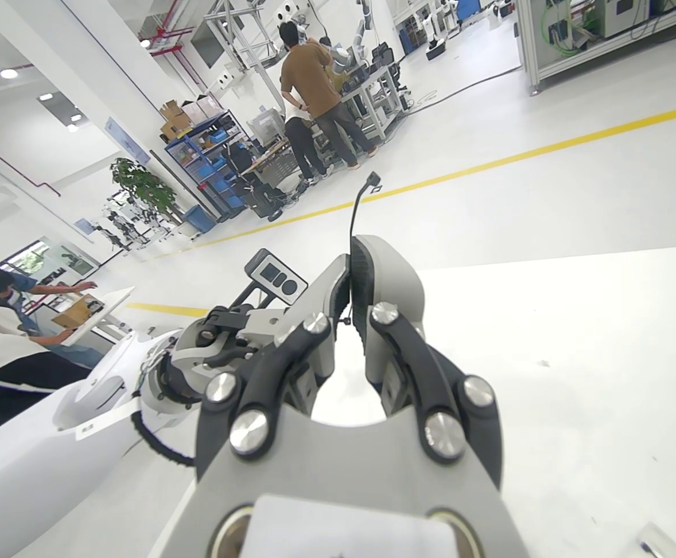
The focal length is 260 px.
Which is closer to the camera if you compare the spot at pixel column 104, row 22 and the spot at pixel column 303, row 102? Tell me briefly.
the spot at pixel column 303, row 102
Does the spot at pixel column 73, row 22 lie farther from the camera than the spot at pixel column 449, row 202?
yep
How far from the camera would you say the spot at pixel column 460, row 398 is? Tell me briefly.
Estimated at 0.07 metres.
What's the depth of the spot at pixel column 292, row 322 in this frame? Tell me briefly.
About 0.10 metres.
